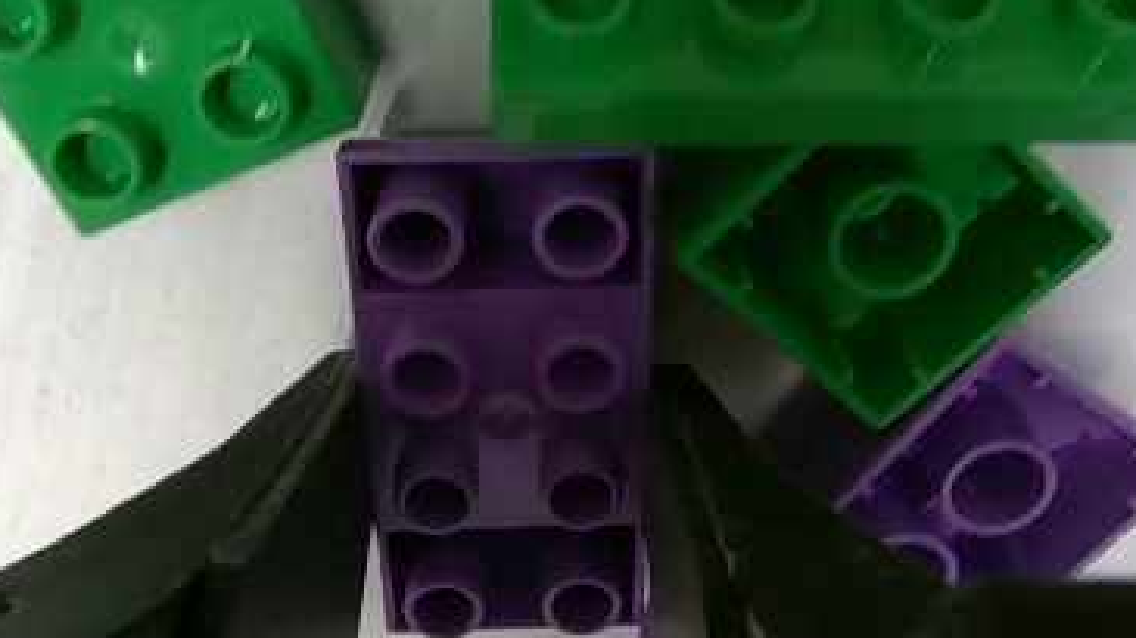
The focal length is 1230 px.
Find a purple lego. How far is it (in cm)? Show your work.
Position in the image: (499, 262)
Edge pixels: (365, 389), (645, 389)
Size in pixels = 645 - 365 = 280 px
Actual size ≈ 3.1 cm
Distance = focal length × actual size / size in pixels = 1230 × 3.1 / 280 = 13.6 cm
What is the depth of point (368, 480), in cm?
13.6
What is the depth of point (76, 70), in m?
0.114
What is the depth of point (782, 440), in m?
0.156
